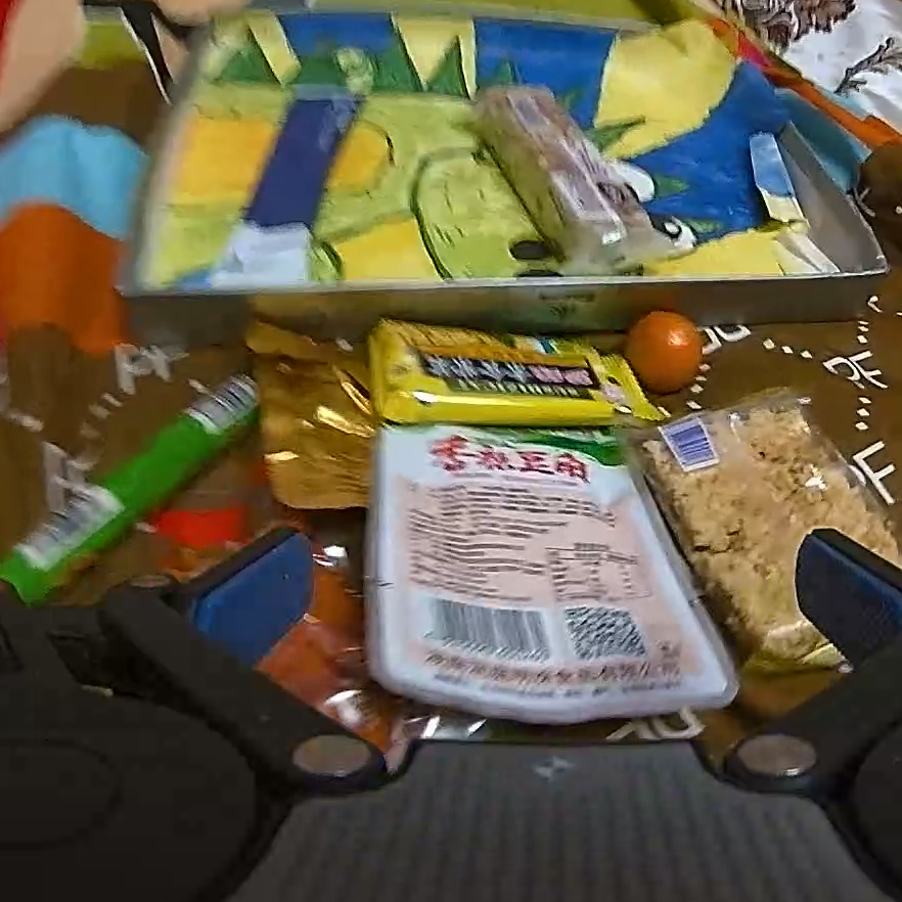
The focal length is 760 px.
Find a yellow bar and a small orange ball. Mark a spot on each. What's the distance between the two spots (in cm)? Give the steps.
Yellow bar: pixel (504, 379), depth ≈ 28.9 cm
Small orange ball: pixel (663, 349), depth ≈ 31.8 cm
Offset across the image ≈ 6.6 cm
Depth offset = 31.8 - 28.9 = 2.9 cm
Straight-line distance = √(offset across the image² + depth offset²) = √(6.6² + 2.9²) = 7.2 cm
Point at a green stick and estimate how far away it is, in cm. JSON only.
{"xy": [131, 497], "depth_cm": 21.4}
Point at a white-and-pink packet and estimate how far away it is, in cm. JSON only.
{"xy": [540, 564], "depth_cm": 22.6}
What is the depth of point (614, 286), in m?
0.317
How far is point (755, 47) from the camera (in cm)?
51.8
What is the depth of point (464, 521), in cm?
23.4
